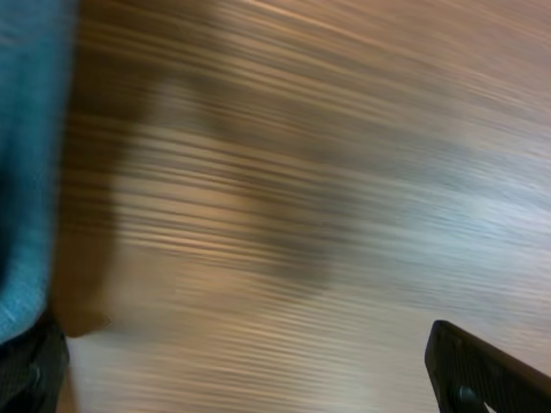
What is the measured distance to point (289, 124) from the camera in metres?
0.102

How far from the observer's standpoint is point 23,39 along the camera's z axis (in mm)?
81

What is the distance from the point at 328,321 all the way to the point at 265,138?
0.206 feet

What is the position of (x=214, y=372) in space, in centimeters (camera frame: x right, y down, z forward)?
(-2.0, 5.2, 11.6)

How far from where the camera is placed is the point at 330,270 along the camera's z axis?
0.117 metres

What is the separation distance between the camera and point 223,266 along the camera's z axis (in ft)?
0.354

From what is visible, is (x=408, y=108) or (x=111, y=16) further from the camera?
(x=408, y=108)

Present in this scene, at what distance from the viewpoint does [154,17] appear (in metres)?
0.087

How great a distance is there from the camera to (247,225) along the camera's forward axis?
107mm

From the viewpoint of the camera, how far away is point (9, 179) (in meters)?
0.087

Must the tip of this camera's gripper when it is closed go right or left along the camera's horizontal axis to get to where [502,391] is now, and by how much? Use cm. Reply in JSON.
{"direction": "right", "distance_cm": 4.9}

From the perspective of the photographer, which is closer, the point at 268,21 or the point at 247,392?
the point at 268,21

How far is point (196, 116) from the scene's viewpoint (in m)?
0.095

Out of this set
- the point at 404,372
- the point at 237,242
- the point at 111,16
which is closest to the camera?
the point at 111,16

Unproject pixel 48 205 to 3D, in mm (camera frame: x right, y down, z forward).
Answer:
(-58, 0, 91)

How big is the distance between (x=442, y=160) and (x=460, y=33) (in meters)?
0.036

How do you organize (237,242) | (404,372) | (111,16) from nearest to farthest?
(111,16) < (237,242) < (404,372)

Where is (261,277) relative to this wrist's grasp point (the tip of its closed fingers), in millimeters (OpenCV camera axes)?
(3, -13, 17)

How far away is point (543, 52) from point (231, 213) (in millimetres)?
104

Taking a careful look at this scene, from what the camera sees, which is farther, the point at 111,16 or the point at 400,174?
the point at 400,174

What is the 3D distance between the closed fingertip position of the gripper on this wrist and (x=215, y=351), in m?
0.025

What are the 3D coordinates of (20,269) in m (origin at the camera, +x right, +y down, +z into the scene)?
(-0.067, 0.016, 0.093)

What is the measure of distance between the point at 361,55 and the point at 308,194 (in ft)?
0.132

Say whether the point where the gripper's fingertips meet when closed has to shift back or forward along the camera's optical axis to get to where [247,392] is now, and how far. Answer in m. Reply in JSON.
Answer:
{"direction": "forward", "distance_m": 0.026}

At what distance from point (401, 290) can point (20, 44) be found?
0.127 metres

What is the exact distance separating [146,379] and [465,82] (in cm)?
13.0

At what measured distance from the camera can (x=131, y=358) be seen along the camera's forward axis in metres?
0.108
